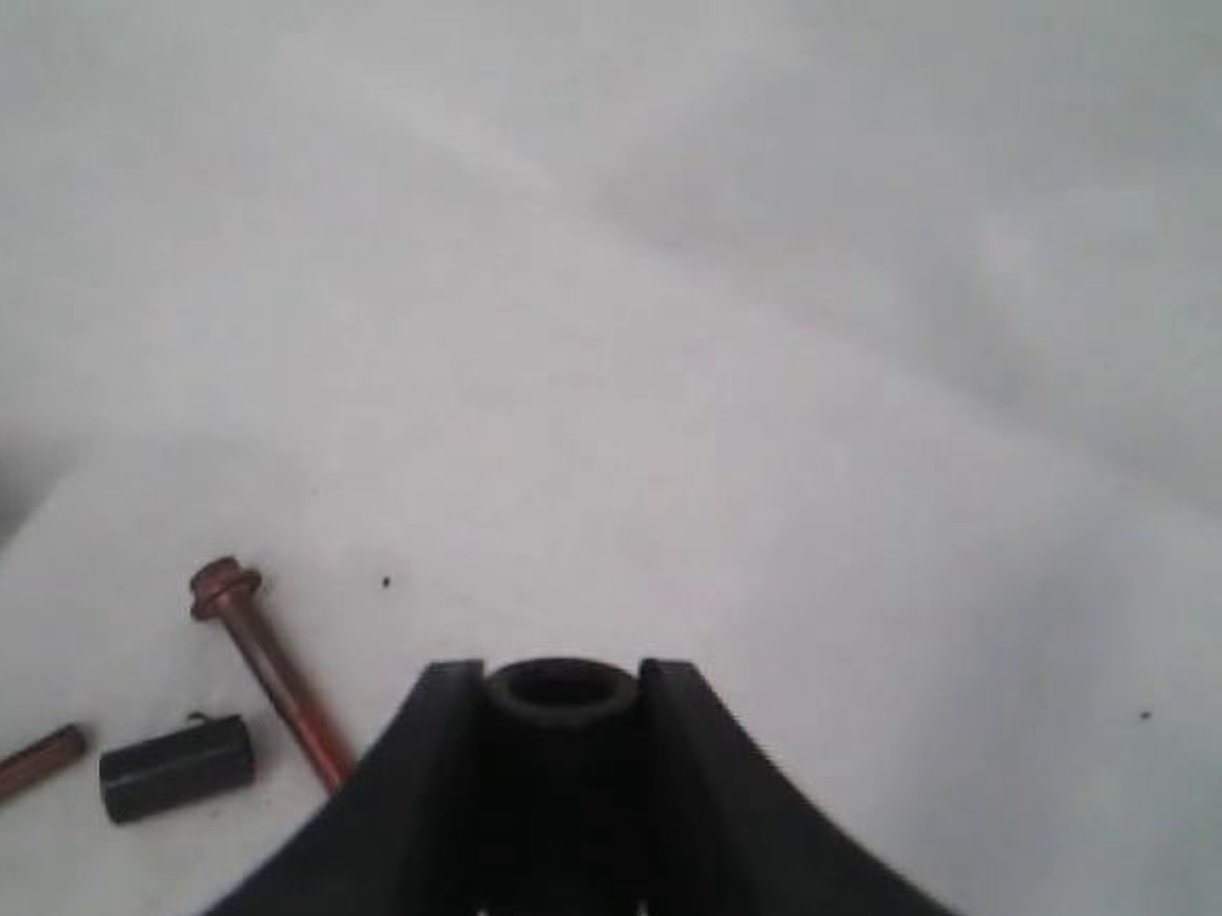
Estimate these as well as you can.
So how far is the copper bolt at x=266, y=659 from the loose black sleeve at x=180, y=765, in centimeters? A rough figure will do. Leave out the unit.
3
Would a 4 centimeters slot accommodate the loose black sleeve widthwise? Return a boolean.
true
Could you estimate how far the copper bolt is from the camera, in centimeters? A rough figure will do. Leave out the unit.
27
